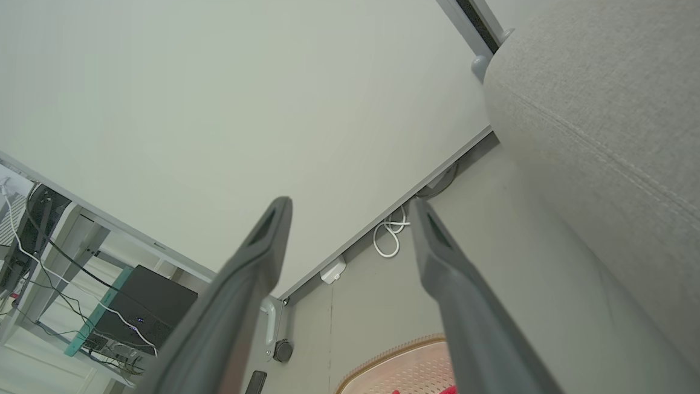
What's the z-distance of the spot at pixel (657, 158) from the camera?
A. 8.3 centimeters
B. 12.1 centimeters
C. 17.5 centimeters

C

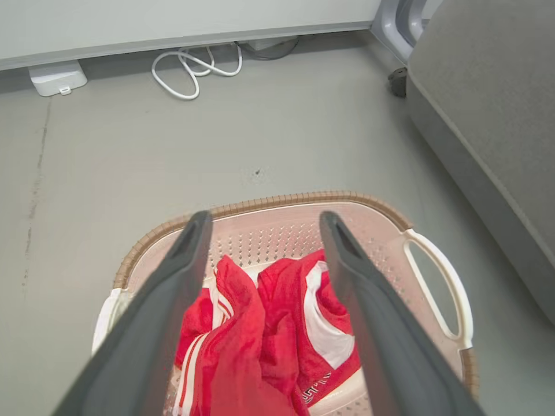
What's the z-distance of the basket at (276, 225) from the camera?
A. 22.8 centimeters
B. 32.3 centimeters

B

